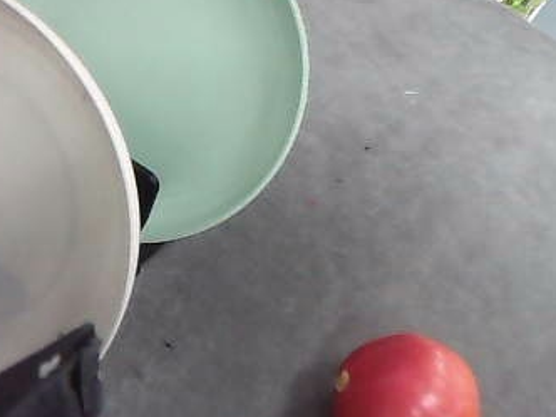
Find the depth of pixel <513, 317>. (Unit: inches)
I'd estimate 21.6 inches.
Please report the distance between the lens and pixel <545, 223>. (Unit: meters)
About 0.630 meters.
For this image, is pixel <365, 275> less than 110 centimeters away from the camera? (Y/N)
Y.
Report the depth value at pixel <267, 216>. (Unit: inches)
Its depth is about 21.2 inches.
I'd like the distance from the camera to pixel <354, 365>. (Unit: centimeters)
I'd estimate 41.8 centimeters.
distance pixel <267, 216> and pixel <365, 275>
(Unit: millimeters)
My estimate is 80 millimeters.
